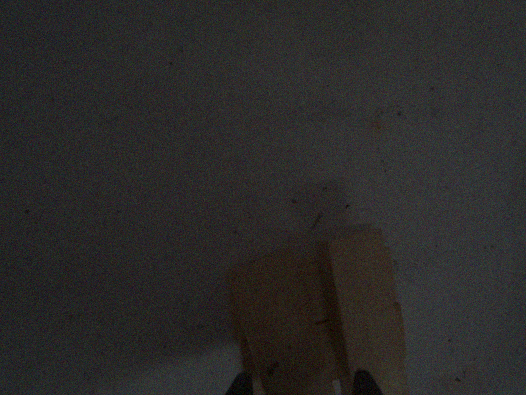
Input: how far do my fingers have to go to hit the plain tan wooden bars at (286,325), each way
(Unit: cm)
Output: 0.6cm to the left / 1.0cm up / 1.7cm forward
